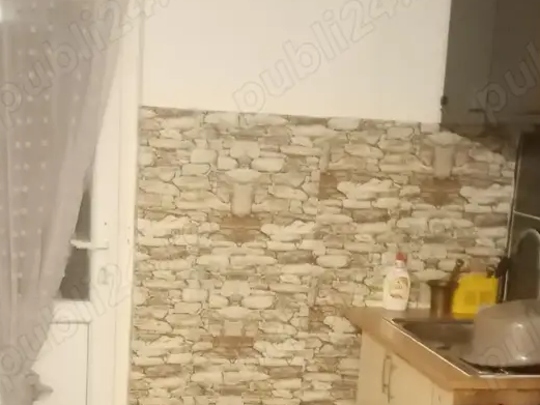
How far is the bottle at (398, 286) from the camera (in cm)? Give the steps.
Edges: (400, 252), (394, 311)
Real size ~ 22.2 cm
Size in the image = sqrt((400 - 394)**2 + (311 - 252)**2) = 59 px
Focal length ~ 1040 px
Depth = focal length * real size / size in the image = 1040 * 22.2 / 59 = 391.3 cm
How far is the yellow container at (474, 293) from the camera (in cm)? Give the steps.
Edges: (452, 296), (497, 296)
Real size ~ 16.8 cm
Size in the image = 497 - 452 = 45 px
Depth = focal length * real size / size in the image = 1040 * 16.8 / 45 = 388.3 cm
